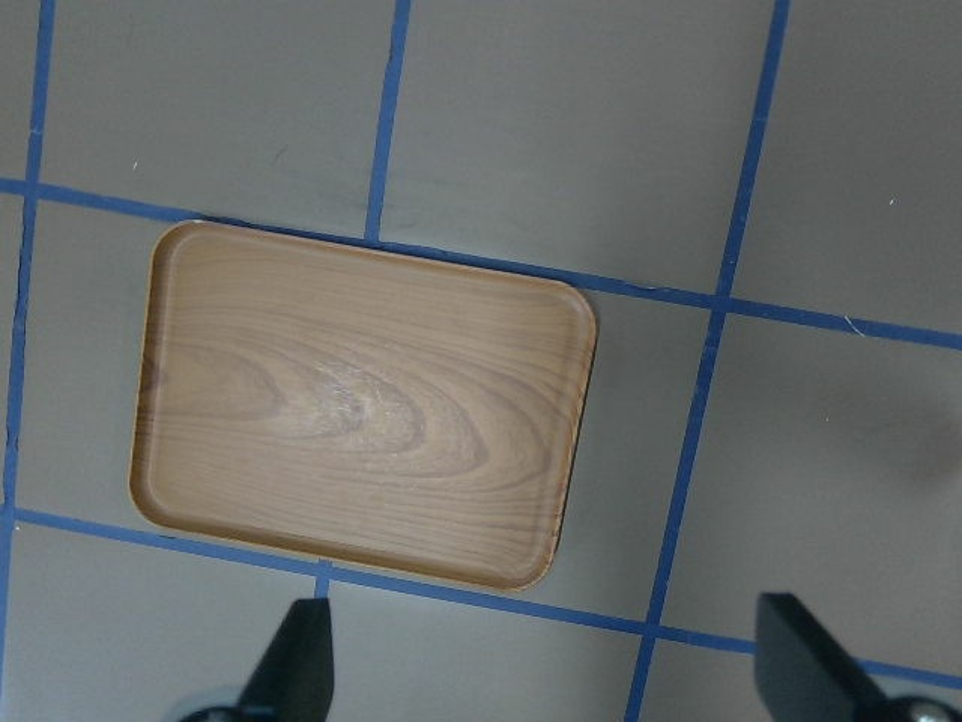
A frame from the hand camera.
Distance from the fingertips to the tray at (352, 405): 35 cm.
